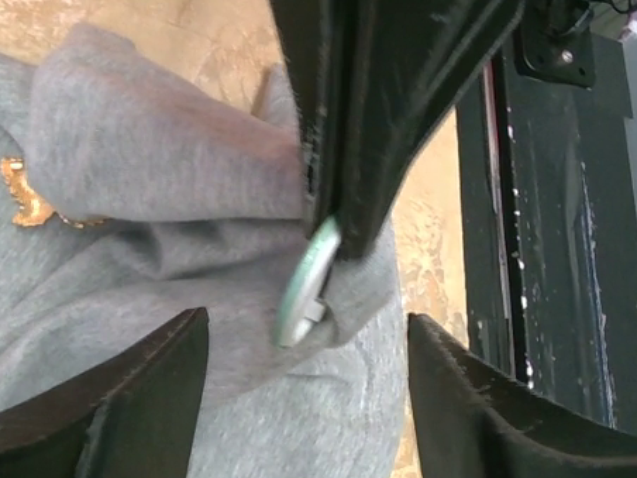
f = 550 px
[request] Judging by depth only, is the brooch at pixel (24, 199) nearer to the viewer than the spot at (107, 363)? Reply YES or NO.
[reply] NO
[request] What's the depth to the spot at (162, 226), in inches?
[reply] Roughly 8.2 inches.
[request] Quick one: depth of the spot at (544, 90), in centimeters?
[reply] Around 38.4 centimeters.
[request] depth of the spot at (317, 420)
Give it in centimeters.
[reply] 26.9 centimeters from the camera.
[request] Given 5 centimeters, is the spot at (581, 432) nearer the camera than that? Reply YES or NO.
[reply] NO
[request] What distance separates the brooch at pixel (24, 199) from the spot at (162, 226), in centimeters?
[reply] Close to 7.1 centimeters.
